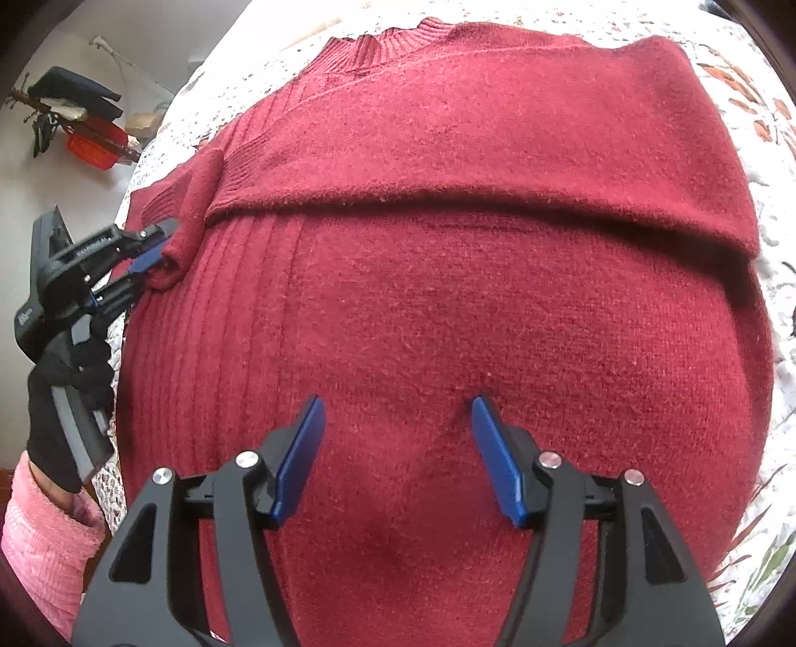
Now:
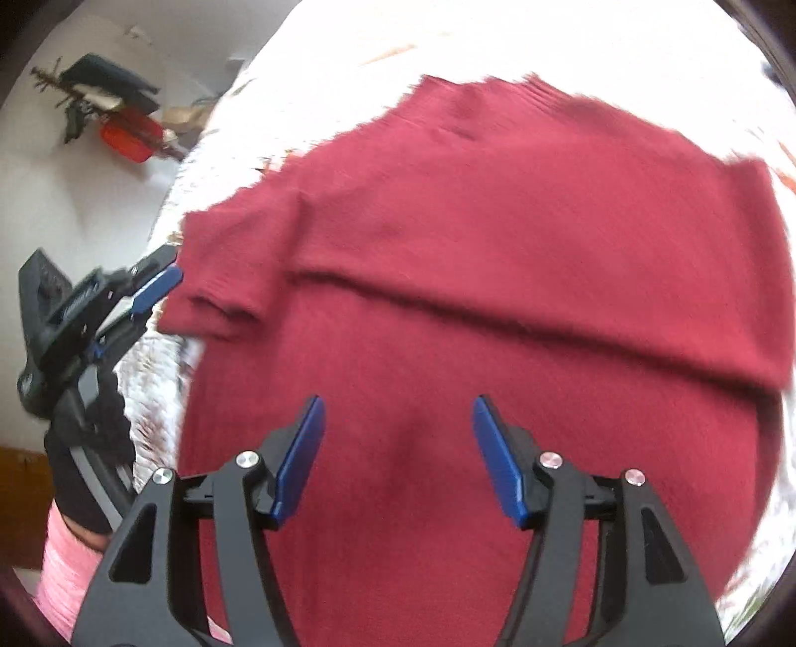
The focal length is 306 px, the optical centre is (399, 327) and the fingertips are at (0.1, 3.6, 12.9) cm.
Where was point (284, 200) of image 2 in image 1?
[207, 161]
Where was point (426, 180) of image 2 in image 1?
[316, 114]
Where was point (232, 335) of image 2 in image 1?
[167, 285]
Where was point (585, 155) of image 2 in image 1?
[466, 61]
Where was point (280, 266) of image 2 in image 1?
[198, 216]
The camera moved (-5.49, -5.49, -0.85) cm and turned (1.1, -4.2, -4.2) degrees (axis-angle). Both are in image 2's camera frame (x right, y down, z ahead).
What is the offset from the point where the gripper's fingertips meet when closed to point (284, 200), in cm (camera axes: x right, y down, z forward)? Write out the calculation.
Same point in image 1: (207, 161)
Lens distortion: too large to triangulate
Depth by eye ≈ 24.2 cm
Right of the camera ≈ -10.3 cm
Down from the camera ≈ -11.3 cm
Offset = (right, down, depth) − fingertips = (-10.3, -11.3, 24.2) − (0.1, 3.6, 12.9) = (-10.4, -14.9, 11.3) cm
Would closing now pinch that exact spot? no
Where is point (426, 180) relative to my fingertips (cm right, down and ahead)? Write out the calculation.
Same point in image 1: (316, 114)
Lens distortion: too large to triangulate
Depth by eye ≈ 19.5 cm
Right of the camera ≈ 1.9 cm
Down from the camera ≈ -10.2 cm
Offset = (right, down, depth) − fingertips = (1.9, -10.2, 19.5) − (0.1, 3.6, 12.9) = (1.8, -13.8, 6.6) cm
Would closing now pinch that exact spot? no
